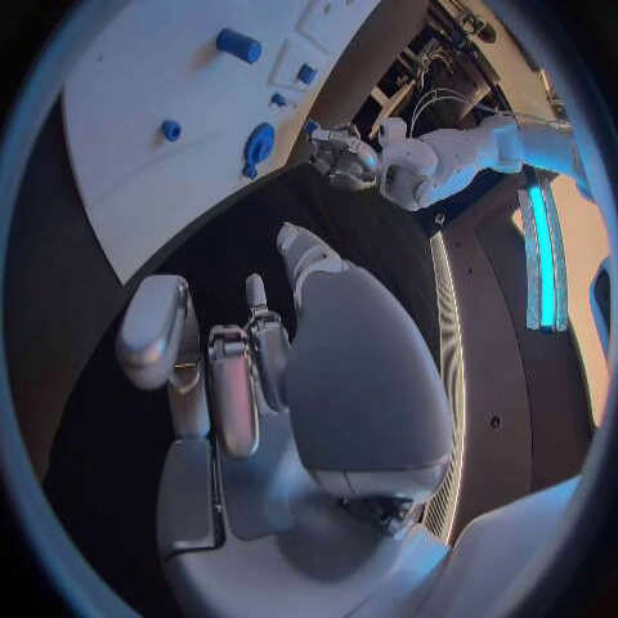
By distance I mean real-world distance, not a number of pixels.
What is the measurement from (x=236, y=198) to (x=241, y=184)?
2.8cm

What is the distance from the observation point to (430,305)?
1.527 metres

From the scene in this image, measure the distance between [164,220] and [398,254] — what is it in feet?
5.224

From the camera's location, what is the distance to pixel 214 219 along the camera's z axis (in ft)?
0.892

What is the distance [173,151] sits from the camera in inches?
4.44

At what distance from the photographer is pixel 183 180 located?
151mm

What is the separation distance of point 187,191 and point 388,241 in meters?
1.459

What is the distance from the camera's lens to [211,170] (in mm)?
184

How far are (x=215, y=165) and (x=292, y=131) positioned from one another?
193 millimetres

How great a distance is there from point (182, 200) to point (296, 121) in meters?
0.251

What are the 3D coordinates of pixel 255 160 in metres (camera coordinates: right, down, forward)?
(-0.079, -0.189, 0.233)

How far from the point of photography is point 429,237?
7.112 ft

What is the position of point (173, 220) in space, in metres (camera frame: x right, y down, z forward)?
(-0.170, -0.090, 0.176)

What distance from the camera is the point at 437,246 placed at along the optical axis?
1989 millimetres

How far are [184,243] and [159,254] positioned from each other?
58 mm

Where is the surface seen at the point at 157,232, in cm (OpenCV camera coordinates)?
(-18.0, -7.4, 15.9)

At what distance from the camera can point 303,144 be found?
37.3cm

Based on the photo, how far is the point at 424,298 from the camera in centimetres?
146.6
